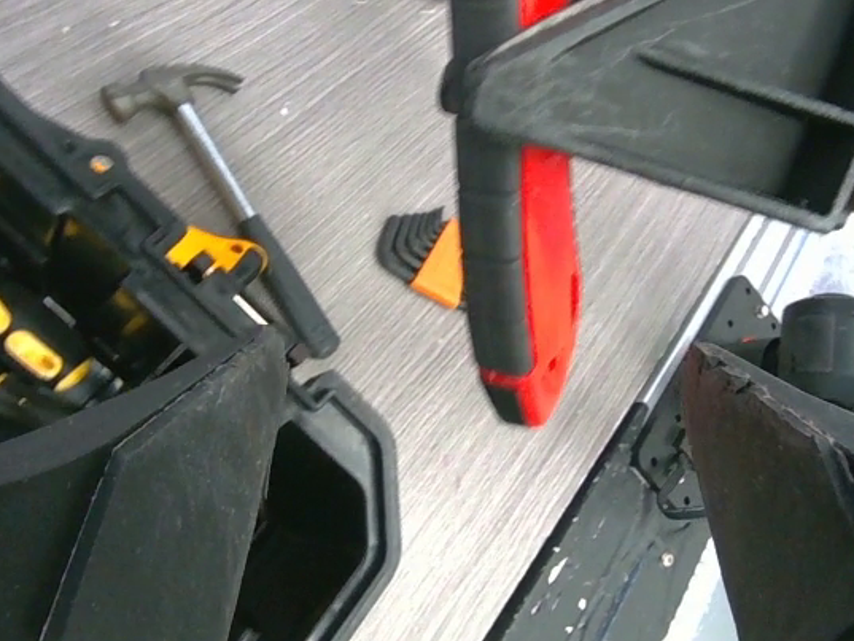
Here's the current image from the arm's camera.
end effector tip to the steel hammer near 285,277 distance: 23.1cm
